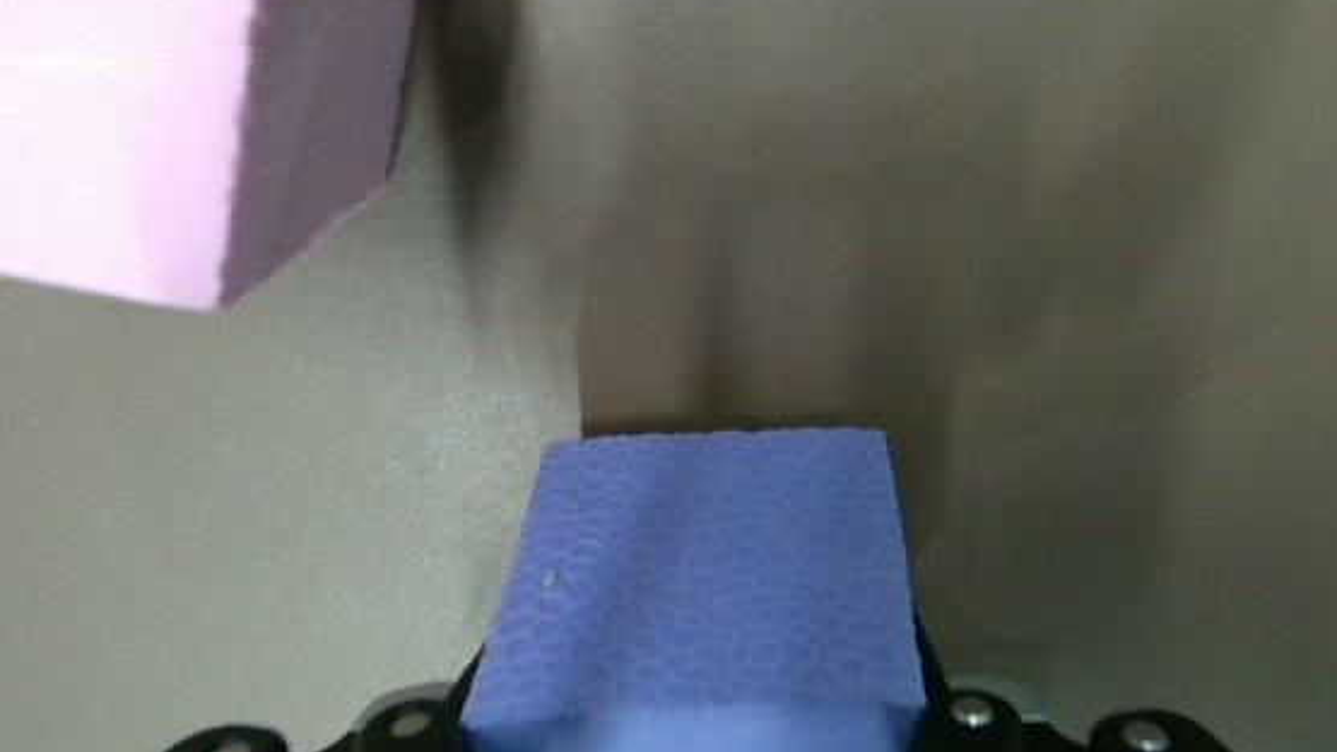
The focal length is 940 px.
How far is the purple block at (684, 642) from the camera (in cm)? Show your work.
True size: about 5.3 cm
Opposite edges: (490, 642), (914, 642)
Apparent size = 914 - 490 = 424 px
Distance from the camera = focal length * true size / apparent size = 940 * 5.3 / 424 = 11.8 cm
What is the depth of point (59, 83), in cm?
9.4
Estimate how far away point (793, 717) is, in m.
0.107
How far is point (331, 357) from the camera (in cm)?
16.9
